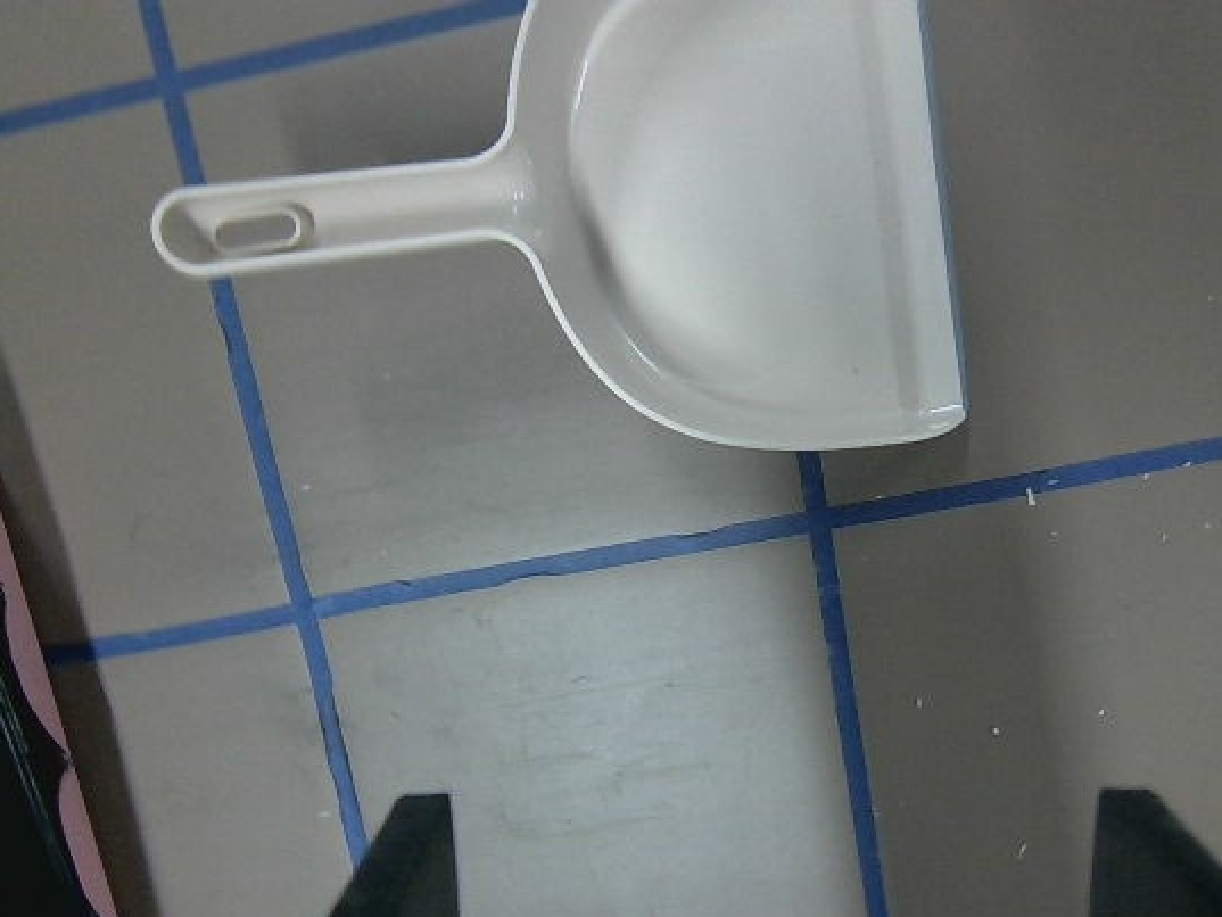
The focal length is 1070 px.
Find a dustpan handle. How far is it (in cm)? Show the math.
Pixel: (228, 228)
Endpoints: (154, 236), (531, 189)
Apparent size = √((531 - 154)² + (236 - 189)²) = 380 px
Actual size ≈ 14.2 cm
Distance = focal length × actual size / apparent size = 1070 × 14.2 / 380 = 40.0 cm
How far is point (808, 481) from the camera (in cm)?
46.5
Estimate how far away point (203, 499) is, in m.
0.480
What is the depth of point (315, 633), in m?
0.489
